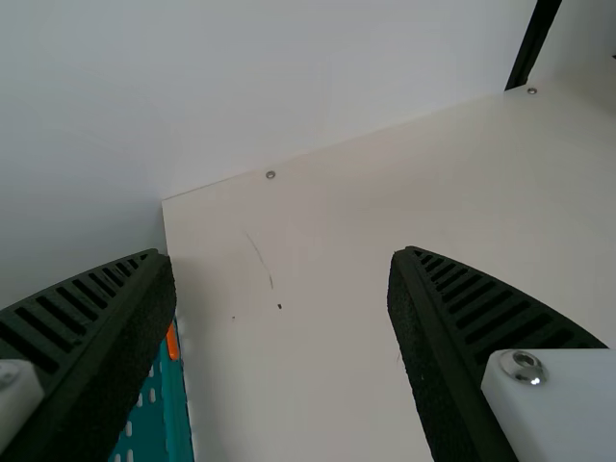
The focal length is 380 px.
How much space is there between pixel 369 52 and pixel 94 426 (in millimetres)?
490

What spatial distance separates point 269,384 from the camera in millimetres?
414

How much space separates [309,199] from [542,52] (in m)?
0.409

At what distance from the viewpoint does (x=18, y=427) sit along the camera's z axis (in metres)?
0.062

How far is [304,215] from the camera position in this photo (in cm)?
52.5

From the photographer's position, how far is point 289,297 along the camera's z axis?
1.523 feet

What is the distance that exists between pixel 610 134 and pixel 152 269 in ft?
2.142

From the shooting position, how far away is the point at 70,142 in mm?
447

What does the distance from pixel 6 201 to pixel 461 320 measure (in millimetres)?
586

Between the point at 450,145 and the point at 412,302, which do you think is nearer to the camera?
the point at 412,302

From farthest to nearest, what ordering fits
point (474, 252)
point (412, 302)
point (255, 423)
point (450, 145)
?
1. point (450, 145)
2. point (474, 252)
3. point (255, 423)
4. point (412, 302)

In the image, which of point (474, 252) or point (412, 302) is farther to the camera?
point (474, 252)

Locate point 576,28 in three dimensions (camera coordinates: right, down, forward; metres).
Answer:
(0.385, -0.282, 0.534)

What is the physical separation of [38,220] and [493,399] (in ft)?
2.029

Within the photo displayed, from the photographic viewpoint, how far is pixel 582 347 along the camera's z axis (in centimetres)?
7.6

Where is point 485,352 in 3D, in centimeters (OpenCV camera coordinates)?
(3.7, 2.7, 7.7)

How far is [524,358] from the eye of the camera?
6.9 centimetres

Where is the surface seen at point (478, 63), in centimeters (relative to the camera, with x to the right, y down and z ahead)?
(24.6, -23.4, 53.7)

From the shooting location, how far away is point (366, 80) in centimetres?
50.6

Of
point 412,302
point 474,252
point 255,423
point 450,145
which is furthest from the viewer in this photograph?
point 450,145

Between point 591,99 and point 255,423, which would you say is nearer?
point 255,423

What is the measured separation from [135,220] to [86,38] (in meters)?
0.285

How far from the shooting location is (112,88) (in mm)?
411
